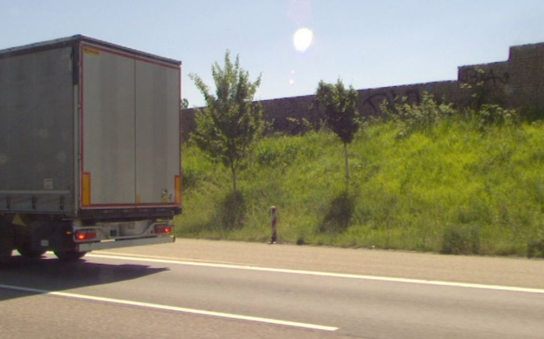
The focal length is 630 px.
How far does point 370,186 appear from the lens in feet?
72.6

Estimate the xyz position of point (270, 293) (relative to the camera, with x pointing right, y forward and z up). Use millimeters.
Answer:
(-22, 9204, -1741)

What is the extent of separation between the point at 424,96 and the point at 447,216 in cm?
832

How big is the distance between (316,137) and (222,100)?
494 centimetres

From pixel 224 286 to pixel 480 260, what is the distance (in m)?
6.60

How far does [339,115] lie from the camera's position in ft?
72.4

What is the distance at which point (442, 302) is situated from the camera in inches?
333

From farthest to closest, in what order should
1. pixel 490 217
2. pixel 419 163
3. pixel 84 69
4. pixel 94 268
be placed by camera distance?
pixel 419 163, pixel 490 217, pixel 94 268, pixel 84 69

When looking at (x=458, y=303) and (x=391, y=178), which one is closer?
(x=458, y=303)

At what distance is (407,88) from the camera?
2663 centimetres

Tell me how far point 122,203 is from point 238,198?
1421 centimetres

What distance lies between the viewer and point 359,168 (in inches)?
934

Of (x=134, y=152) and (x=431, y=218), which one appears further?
(x=431, y=218)

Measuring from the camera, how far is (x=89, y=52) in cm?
1059

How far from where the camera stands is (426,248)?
51.4ft

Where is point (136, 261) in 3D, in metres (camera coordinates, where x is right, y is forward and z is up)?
(-2.83, 13.09, -1.85)

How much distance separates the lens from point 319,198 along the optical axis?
2275cm

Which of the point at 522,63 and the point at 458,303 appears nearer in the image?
the point at 458,303

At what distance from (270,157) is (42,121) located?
17.0m

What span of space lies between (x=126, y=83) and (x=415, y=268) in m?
6.48

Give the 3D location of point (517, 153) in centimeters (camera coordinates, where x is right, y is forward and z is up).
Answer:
(809, 2083, 49)

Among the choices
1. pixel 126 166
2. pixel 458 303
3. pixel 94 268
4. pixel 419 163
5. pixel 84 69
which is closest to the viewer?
pixel 458 303

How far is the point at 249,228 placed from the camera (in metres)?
22.4
